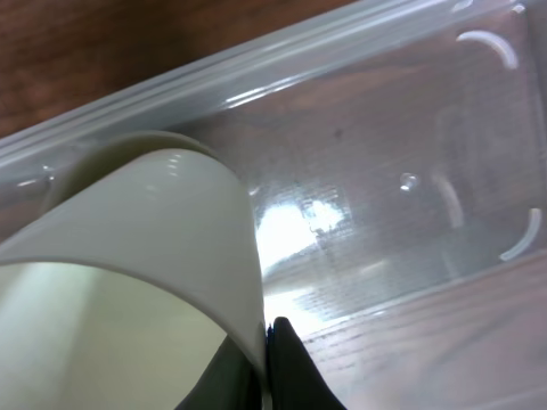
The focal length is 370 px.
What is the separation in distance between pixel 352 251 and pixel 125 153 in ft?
0.490

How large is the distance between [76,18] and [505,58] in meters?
0.237

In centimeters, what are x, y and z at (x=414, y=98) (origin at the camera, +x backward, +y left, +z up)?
(-21.5, -8.0, 6.1)

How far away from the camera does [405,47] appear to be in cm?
20.7

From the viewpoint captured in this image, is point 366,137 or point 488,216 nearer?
point 366,137

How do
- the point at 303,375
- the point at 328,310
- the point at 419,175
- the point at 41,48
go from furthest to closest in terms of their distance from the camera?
the point at 328,310 > the point at 419,175 > the point at 41,48 > the point at 303,375

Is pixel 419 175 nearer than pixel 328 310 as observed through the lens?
Yes

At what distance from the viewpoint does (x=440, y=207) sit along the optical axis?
0.234 meters

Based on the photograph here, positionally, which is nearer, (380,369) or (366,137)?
(366,137)

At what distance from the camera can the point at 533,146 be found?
0.750 ft

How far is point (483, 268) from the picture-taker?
0.248 metres

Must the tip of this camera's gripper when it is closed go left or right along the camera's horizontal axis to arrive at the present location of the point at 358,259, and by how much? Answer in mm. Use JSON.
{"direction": "right", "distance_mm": 59}

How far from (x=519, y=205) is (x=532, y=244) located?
31mm

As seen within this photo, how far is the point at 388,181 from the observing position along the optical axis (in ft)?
0.743

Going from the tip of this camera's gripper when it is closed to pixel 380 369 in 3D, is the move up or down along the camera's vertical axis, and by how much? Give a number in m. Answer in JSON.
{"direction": "down", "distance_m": 0.083}

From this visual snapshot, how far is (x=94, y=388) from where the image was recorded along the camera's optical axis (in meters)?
0.111

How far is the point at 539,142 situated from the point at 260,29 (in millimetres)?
179

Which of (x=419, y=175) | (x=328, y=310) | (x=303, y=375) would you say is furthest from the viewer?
(x=328, y=310)

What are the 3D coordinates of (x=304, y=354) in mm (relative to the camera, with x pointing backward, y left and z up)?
(-73, -6, -30)

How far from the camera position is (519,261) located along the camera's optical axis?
9.82 inches

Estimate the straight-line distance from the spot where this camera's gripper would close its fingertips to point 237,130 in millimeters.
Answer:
140

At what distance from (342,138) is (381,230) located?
2.50 inches

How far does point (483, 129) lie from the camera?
0.223m

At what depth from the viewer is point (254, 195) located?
222 millimetres

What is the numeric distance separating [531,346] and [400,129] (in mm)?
189

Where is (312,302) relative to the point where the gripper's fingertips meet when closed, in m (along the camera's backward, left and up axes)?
(-0.150, -0.031, -0.030)

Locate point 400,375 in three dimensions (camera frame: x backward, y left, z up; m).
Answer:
(-0.267, -0.090, -0.122)
